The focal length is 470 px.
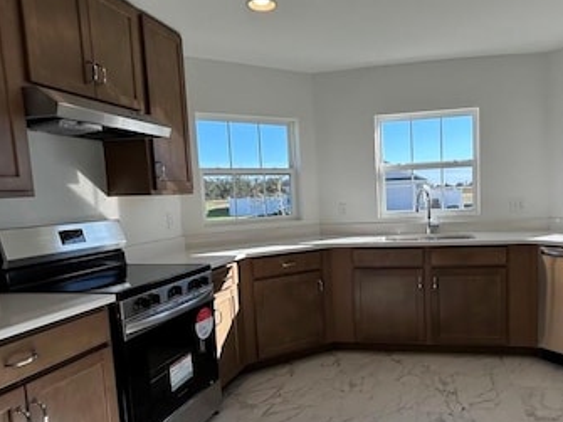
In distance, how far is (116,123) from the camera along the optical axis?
7.62 ft

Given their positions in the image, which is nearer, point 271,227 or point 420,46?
point 420,46

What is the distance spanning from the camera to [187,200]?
12.0ft

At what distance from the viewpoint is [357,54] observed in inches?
140

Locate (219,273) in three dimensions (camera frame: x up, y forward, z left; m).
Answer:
(-0.38, 2.89, 0.35)

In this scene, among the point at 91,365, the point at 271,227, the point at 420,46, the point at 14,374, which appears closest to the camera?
the point at 14,374

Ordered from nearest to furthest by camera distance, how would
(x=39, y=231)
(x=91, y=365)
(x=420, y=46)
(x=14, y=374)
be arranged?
(x=14, y=374) → (x=91, y=365) → (x=39, y=231) → (x=420, y=46)

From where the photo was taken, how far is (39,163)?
2555 millimetres

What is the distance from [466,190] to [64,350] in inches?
122

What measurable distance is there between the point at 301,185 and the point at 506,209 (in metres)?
1.73

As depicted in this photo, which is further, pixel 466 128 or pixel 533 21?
pixel 466 128

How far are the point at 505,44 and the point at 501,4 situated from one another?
0.82 m

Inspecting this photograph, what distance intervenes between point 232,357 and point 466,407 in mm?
1466

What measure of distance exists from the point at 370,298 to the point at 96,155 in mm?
2009

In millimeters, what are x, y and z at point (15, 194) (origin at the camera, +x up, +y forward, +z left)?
(54, 2056, 1016)

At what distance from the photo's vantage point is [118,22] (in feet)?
8.70

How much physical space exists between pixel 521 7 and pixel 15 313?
9.52ft

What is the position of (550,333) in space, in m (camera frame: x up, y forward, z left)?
(-0.83, 2.85, -1.83)

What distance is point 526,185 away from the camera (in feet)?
11.5

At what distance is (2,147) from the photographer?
6.62 ft

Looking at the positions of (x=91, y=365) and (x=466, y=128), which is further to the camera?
(x=466, y=128)

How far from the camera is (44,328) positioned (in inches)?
67.6

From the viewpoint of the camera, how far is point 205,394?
256cm
